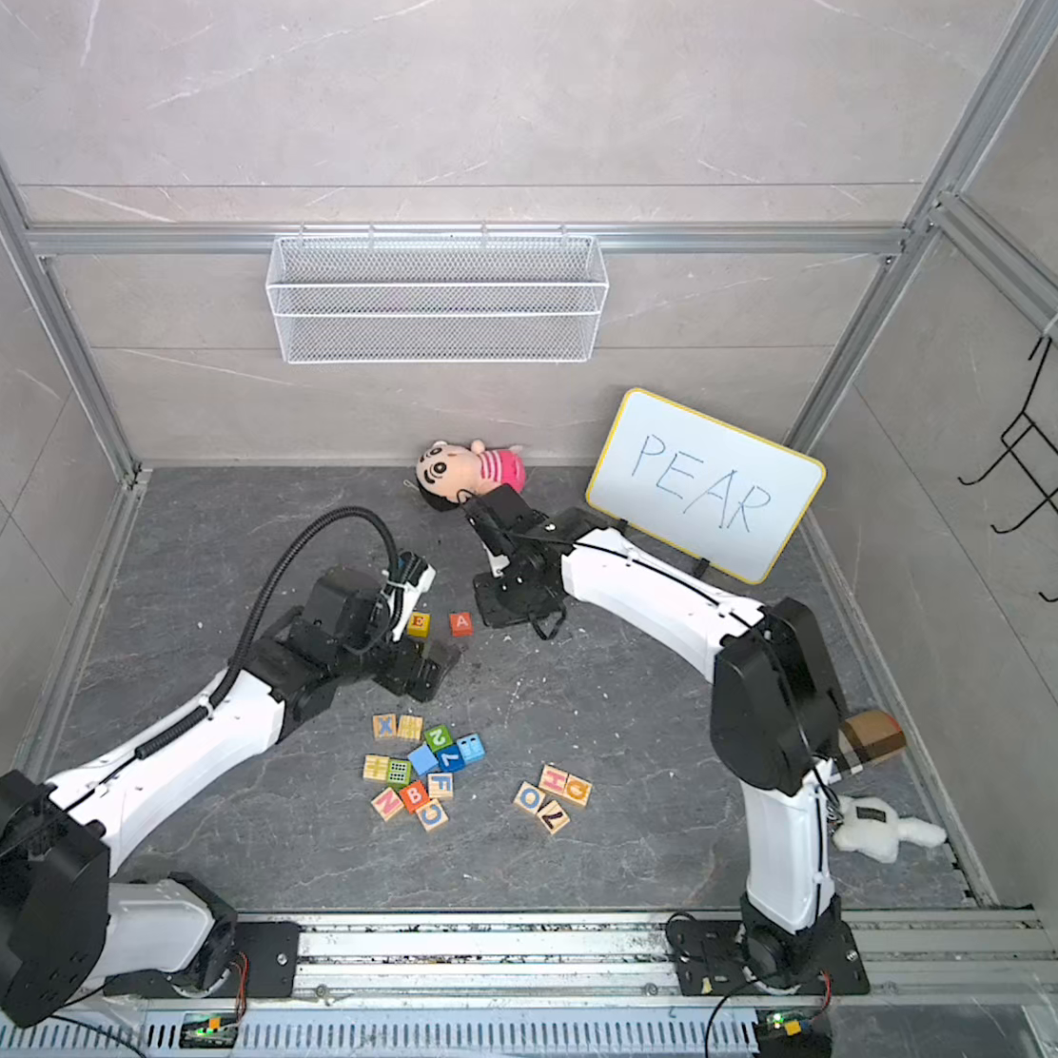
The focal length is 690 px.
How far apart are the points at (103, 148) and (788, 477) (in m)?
1.003
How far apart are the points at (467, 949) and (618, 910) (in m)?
0.177
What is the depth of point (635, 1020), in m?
0.723
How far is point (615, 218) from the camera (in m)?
0.931
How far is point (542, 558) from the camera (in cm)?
68.0
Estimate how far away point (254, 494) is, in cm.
119.0
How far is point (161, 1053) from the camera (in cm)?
71.1
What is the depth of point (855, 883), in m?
0.809
